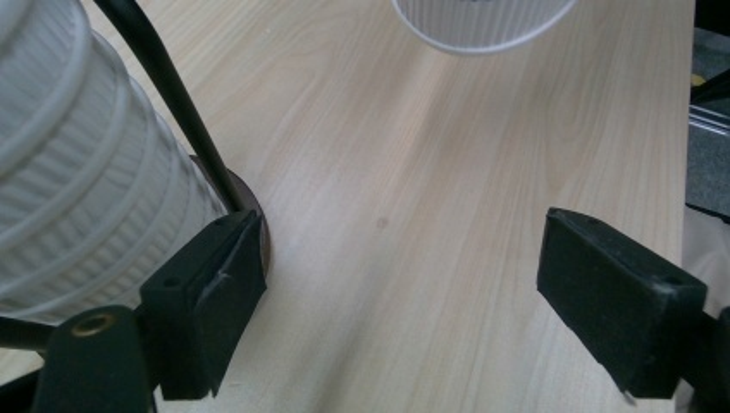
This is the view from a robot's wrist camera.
How much farther off is the surface at (412, 288) than the surface at (112, 327) in millimeters? Roughly is fine.

Looks like 124 mm.

depth of the surface at (703, 250)
(Unit: millimeters) Roughly is fine.

260 mm from the camera.

From the camera's point of view, is the surface at (362, 314) more than 400 mm away?

Nope

From where this photo was taken, how far away is the surface at (393, 76) in millimeters? Roughly is fine.

244 mm, roughly.

farther from camera: the surface at (667, 183) or the surface at (124, 36)?

the surface at (667, 183)

